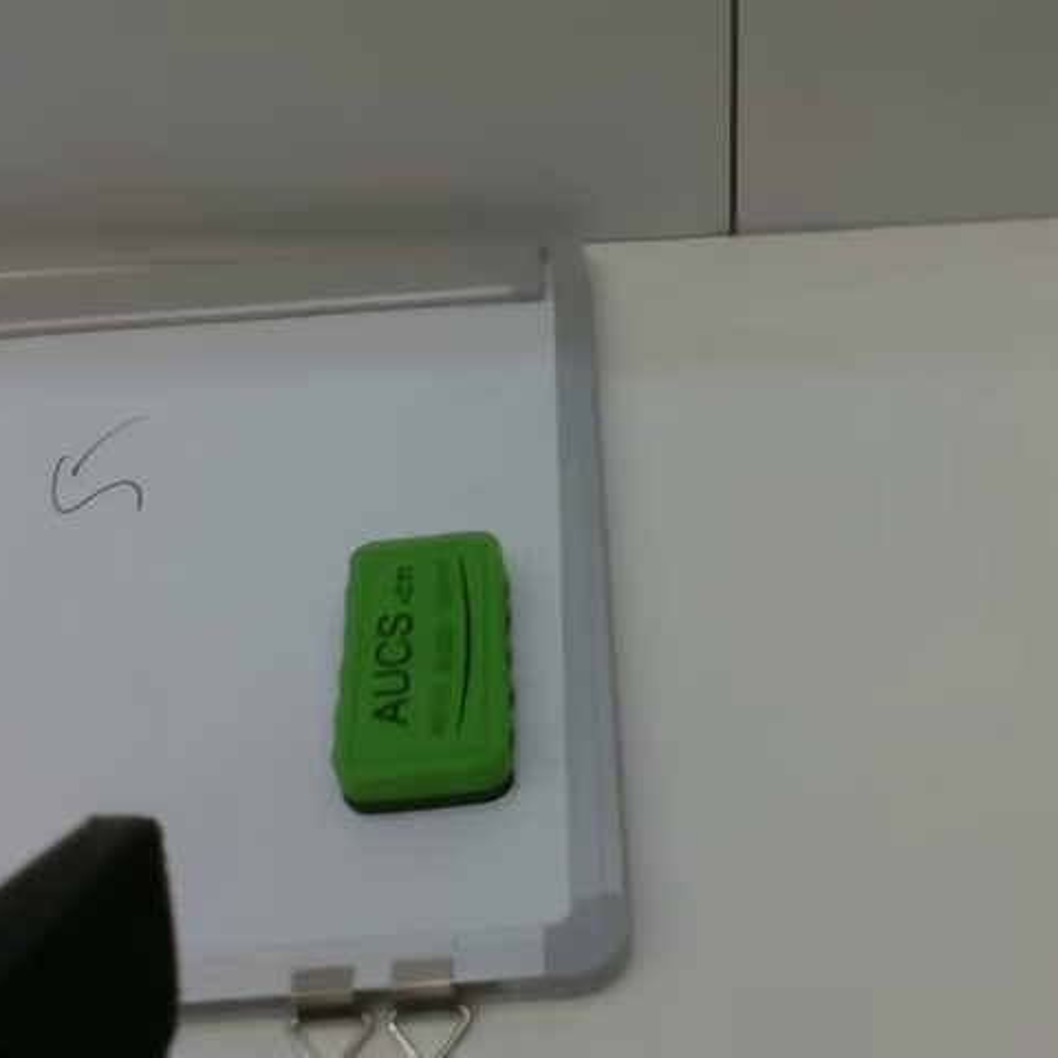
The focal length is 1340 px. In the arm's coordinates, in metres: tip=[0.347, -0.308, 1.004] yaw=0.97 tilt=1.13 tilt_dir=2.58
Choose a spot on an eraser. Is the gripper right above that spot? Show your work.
Eraser: pixel (428, 671)
Where the gripper would land: below the picture
Offset right in the picture ≈ -0.071 m
Offset up in the picture ≈ 0.213 m
Picture right, in the arm's axes = (cos(yaw), sin(yaw)) = (cos(0.97), sin(0.97)) = (0.565, 0.825)
Picture up, in the arm's axes = (-sin(yaw), cos(yaw)) = (-0.825, 0.565)
Move = offset right × picture right + offset up × picture up = -0.071 × (0.565, 0.825) + 0.213 × (-0.825, 0.565) = (-0.216, 0.062) m
Goal = tip + move = (0.347, -0.308) + (-0.216, 0.062) = (0.131, -0.246) m
Length of the move = √((-0.216)² + 0.062²) = 0.225 m
Lined up (within 0.02 m)? 0.225 ≥ 0.02, so no
